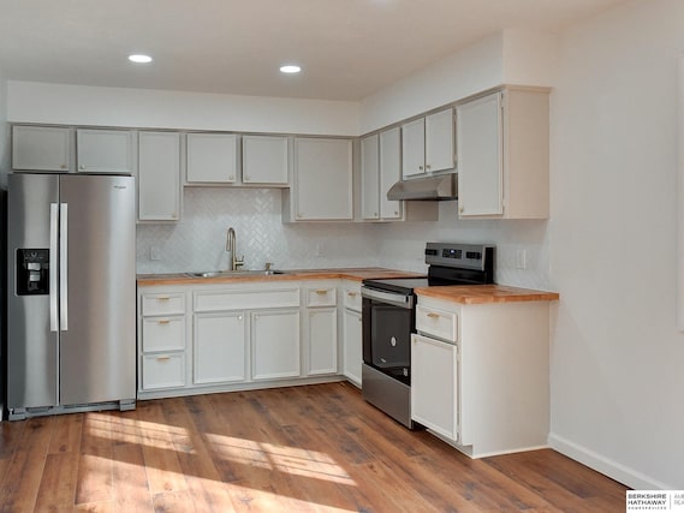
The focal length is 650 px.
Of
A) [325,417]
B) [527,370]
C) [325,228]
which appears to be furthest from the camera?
[325,228]

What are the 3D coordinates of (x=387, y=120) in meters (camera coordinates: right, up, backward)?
(0.35, 1.05, -5.02)

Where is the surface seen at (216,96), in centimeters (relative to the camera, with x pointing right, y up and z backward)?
(-100, 128, -519)

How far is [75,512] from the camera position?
9.38ft

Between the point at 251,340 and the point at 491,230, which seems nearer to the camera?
the point at 491,230

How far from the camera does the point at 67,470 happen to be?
11.1ft

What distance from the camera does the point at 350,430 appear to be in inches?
160

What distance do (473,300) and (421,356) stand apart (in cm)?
59

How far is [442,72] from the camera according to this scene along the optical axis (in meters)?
4.21

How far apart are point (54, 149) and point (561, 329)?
378cm

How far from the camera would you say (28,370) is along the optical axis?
14.1ft

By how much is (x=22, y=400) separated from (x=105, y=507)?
175 centimetres

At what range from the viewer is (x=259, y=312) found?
5061mm

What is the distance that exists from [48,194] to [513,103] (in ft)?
9.93

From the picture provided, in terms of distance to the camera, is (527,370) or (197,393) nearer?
(527,370)

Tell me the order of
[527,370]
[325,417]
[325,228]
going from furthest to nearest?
[325,228], [325,417], [527,370]

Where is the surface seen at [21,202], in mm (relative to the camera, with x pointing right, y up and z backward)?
(-2129, 359, -4260)

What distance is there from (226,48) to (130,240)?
4.95ft

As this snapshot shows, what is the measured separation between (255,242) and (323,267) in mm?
677

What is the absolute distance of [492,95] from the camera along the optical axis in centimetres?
375

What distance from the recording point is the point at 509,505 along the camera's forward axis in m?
2.95

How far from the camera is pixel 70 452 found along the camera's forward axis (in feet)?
12.0

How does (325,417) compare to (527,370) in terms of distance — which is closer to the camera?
(527,370)
